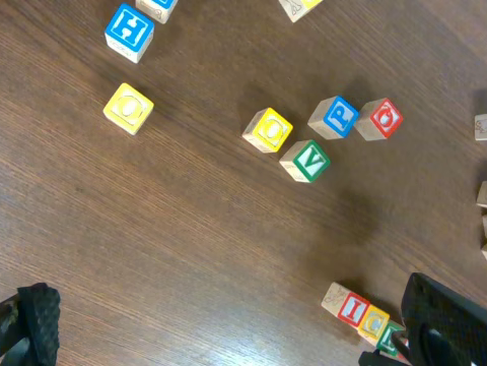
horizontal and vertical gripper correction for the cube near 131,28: Left: 72 mm and up: 68 mm.
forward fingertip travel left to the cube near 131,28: 224 mm.
